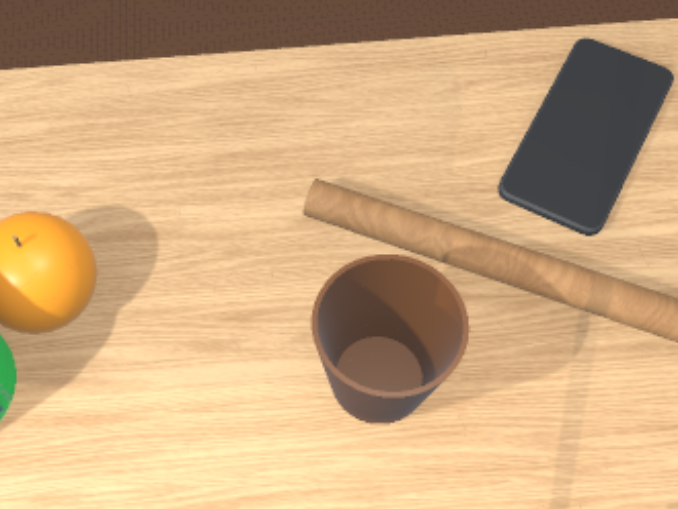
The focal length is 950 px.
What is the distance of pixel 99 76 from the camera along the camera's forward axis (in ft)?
2.194

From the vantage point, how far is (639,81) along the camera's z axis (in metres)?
0.670

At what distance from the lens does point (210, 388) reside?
0.562 m

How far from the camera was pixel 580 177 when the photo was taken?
2.071 feet

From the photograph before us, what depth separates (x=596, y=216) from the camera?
61.8 centimetres

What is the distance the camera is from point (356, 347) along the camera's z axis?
0.574 m

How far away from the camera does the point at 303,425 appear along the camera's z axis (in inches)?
21.78

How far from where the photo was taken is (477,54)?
687mm

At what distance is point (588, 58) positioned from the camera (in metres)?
0.678
